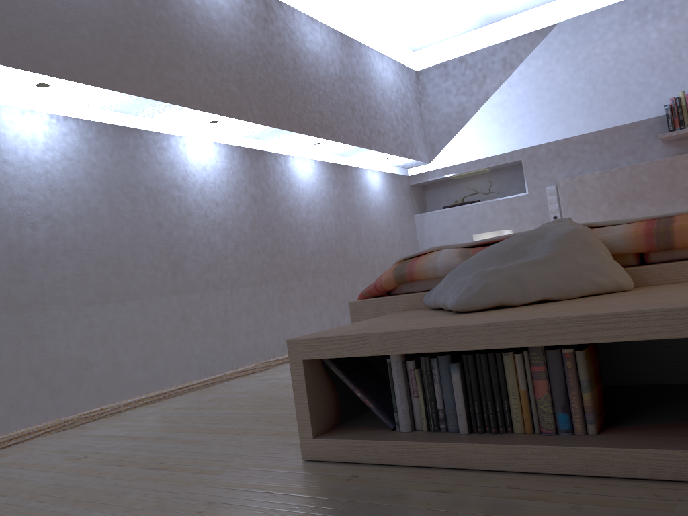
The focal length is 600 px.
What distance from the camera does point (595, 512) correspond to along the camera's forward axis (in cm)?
97

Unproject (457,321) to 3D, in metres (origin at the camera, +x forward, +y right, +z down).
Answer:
(1.35, 0.26, 0.14)

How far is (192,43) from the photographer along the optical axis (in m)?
2.98

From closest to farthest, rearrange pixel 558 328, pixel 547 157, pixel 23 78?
pixel 558 328 < pixel 23 78 < pixel 547 157

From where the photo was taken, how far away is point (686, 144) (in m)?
4.19

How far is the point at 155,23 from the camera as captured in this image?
279 centimetres

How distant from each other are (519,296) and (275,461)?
75 cm

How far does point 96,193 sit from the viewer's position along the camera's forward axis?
2.66m

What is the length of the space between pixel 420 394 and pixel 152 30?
2222mm

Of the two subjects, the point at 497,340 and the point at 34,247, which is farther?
the point at 34,247

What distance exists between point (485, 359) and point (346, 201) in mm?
3190

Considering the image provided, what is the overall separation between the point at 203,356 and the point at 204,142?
3.80 feet

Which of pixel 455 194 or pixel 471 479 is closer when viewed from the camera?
pixel 471 479

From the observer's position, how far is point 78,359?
8.12 feet

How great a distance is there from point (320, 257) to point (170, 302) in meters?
1.33

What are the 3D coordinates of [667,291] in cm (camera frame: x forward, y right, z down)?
(139, 75, 8)

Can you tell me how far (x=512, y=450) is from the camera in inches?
47.4

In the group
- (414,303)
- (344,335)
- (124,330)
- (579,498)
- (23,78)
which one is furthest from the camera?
(124,330)

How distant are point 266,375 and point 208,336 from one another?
0.37m

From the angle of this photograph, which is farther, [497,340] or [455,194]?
[455,194]

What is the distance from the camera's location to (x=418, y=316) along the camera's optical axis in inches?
65.9

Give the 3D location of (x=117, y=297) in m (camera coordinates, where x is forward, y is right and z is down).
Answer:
(2.67, -1.02, 0.18)

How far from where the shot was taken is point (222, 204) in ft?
10.9
